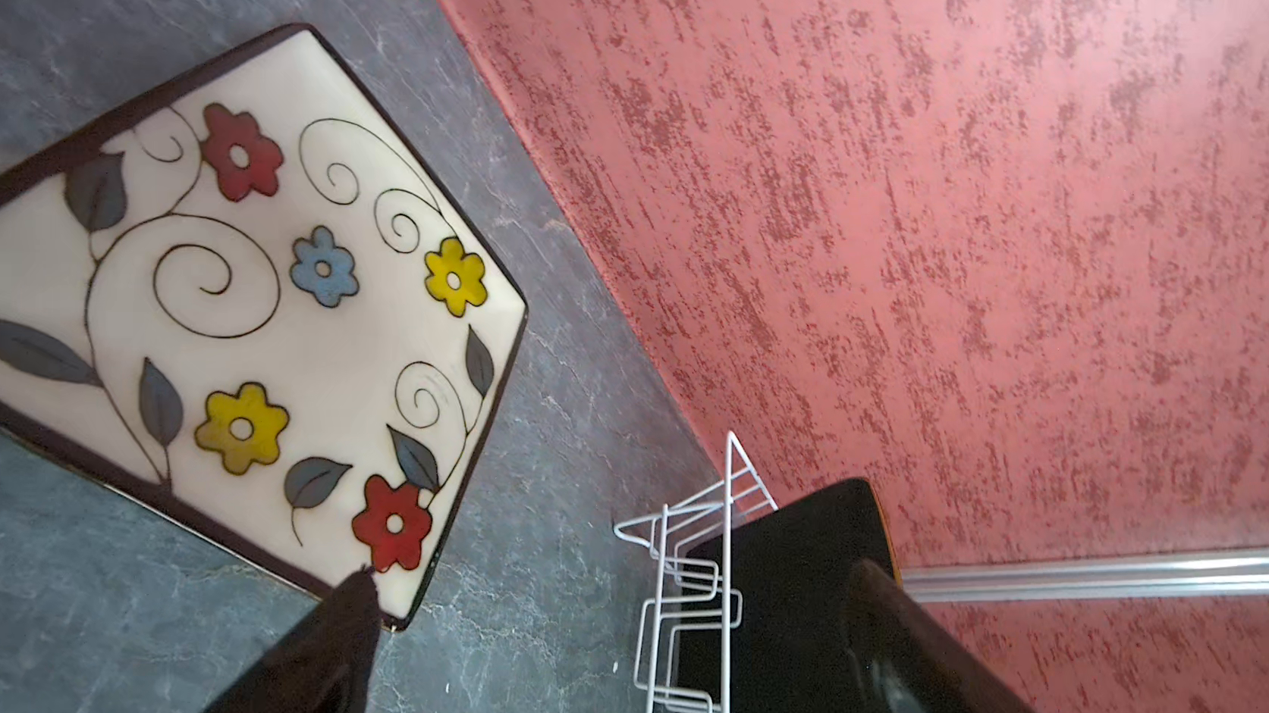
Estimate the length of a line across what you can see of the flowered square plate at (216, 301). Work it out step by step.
True span ≈ 21.9 cm
Edge pixels: (118, 491), (342, 63)
Span in the image = √((342 - 118)² + (491 - 63)²) = 483 px
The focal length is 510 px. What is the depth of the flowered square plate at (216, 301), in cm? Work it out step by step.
Depth = focal length × true span / span in the image = 510 × 21.9 / 483 = 23.1 cm
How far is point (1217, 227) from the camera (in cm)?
40.2
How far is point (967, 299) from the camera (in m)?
0.486
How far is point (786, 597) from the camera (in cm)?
36.9
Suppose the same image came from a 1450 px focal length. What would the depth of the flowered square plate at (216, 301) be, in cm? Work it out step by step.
Depth = focal length × true span / span in the image = 1450 × 21.9 / 483 = 65.7 cm
